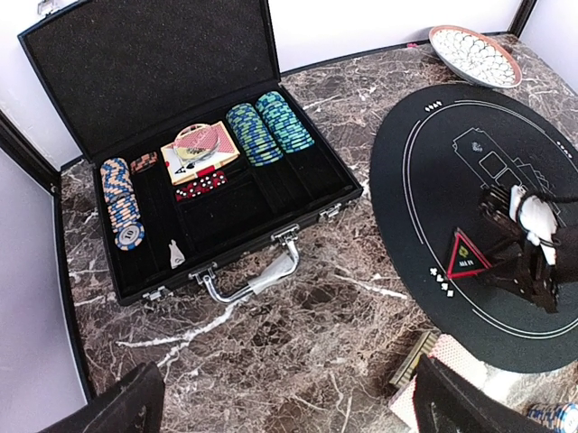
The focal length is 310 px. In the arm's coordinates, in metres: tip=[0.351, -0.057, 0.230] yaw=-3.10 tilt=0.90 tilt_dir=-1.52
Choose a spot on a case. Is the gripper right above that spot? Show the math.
Case: at (131, 71)
Where the gripper would land: (290, 372)
Gap right in the image ≈ -0.185 m
Gap up in the image ≈ 0.314 m
Image right, in the arm's axes = (cos(yaw), sin(yaw)) = (cos(-3.10), sin(-3.10)) = (-0.999, -0.042)
Image up, in the arm's axes = (-sin(yaw), cos(yaw)) = (0.042, -0.999)
Move = gap right × image right + gap up × image up = -0.185 × (-0.999, -0.042) + 0.314 × (0.042, -0.999) = (0.198, -0.306) m
Goal = tip + move = (0.351, -0.057) + (0.198, -0.306) = (0.549, -0.363) m
Distance to move = √(0.198² + (-0.306)²) = 0.364 m
Lined up (within 0.02 m)? 0.364 ≥ 0.02, so no
